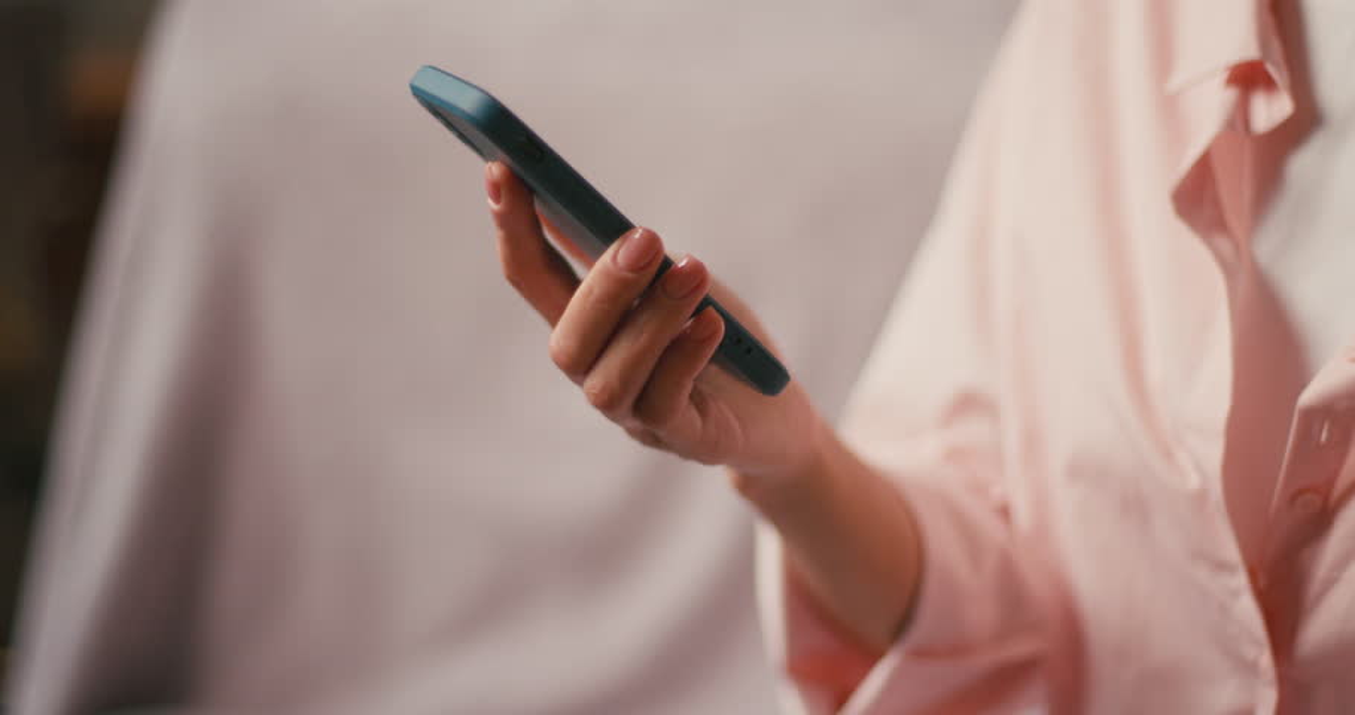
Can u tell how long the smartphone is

143 millimetres

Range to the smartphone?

536 millimetres

